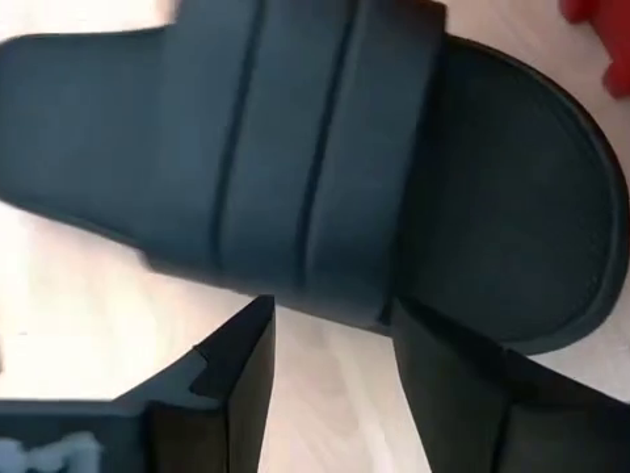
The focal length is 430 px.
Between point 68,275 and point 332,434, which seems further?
point 68,275

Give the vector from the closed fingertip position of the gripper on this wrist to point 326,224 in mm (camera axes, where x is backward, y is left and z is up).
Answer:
(-18, 1, 22)

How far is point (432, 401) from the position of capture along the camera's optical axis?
83mm

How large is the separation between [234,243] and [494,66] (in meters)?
0.102

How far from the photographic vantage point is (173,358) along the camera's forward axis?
0.190m

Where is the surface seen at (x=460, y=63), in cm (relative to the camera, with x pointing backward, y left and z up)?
(-14.3, -4.8, 5.7)

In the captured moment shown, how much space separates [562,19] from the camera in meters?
0.159

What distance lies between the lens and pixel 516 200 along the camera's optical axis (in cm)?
13.6

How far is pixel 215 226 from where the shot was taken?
0.436 ft

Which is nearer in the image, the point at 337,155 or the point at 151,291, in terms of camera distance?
the point at 337,155

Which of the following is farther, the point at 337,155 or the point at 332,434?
the point at 332,434

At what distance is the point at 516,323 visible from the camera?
133 millimetres

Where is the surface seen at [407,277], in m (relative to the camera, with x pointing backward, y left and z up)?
(-0.140, -0.030, -0.013)

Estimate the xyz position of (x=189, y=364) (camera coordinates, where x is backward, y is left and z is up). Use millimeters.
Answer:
(-67, 20, -20)

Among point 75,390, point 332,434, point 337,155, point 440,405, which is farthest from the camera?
point 75,390

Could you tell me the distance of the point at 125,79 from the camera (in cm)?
16.8

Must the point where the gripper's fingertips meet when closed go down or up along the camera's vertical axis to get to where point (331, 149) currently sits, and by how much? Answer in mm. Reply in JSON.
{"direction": "up", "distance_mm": 45}

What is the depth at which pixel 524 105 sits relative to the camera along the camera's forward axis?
0.138 metres

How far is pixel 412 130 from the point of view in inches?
4.88

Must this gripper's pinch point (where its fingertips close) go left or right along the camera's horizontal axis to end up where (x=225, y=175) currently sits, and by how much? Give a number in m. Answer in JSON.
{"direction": "left", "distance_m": 0.033}

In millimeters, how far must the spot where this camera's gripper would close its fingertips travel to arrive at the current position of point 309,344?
70

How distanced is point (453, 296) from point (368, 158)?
0.052m

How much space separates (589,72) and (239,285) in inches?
5.67

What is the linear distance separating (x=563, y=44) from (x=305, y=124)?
0.105 metres

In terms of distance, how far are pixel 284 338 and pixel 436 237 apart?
0.254 feet

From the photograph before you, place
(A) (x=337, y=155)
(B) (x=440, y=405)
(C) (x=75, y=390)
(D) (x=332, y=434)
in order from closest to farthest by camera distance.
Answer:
1. (B) (x=440, y=405)
2. (A) (x=337, y=155)
3. (D) (x=332, y=434)
4. (C) (x=75, y=390)
